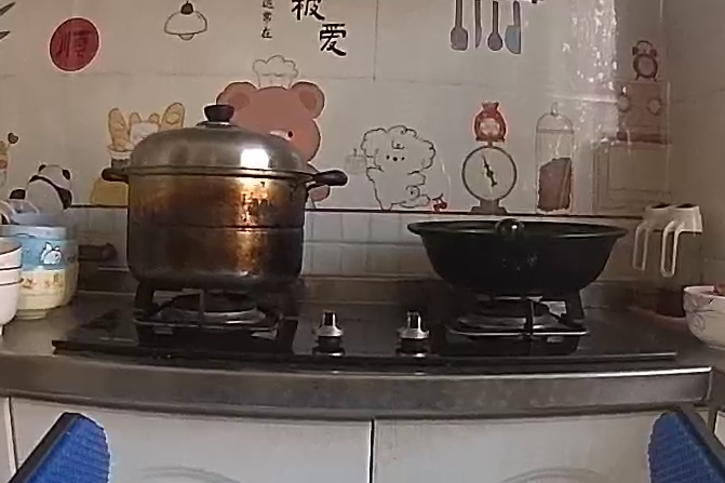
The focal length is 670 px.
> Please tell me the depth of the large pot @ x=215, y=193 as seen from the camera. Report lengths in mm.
816 mm
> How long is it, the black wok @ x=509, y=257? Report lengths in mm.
252 mm
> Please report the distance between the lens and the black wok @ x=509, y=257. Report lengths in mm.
851 mm
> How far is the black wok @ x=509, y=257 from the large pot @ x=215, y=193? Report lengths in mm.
383 mm
